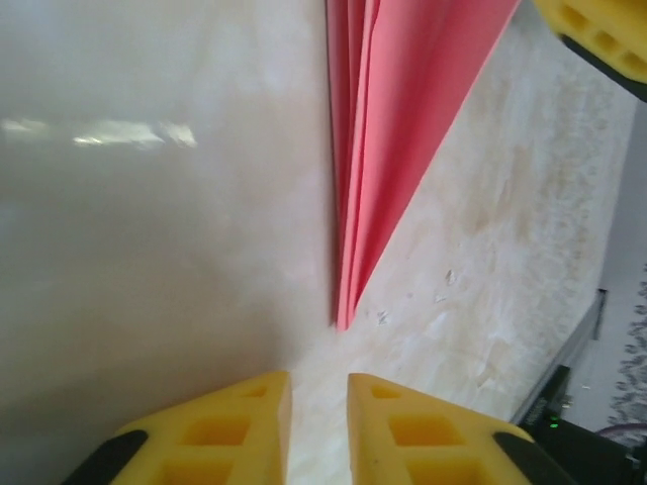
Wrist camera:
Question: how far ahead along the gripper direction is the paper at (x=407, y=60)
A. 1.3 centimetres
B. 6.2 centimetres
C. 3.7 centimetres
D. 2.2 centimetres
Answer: C.

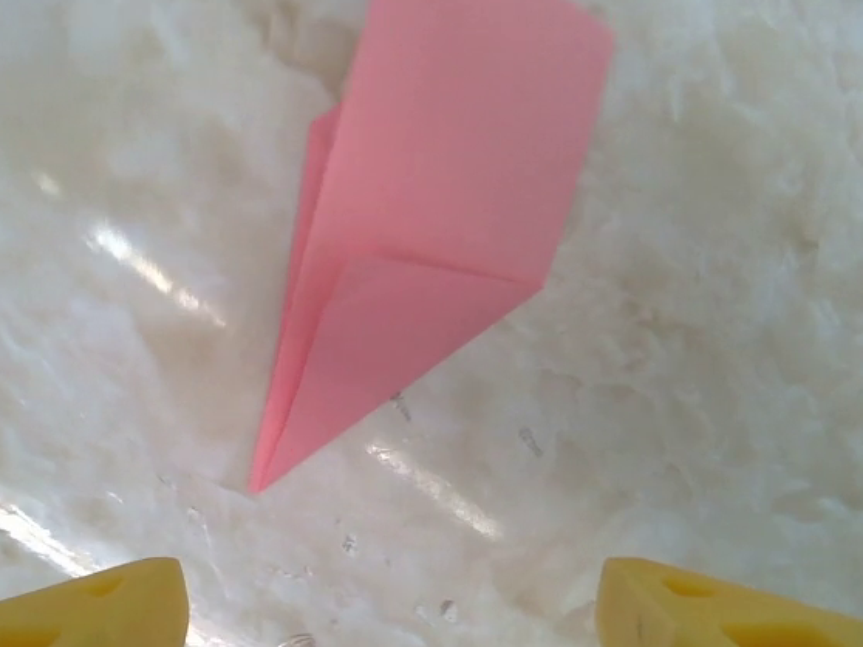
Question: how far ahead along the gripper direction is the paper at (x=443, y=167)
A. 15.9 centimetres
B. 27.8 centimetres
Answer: A.

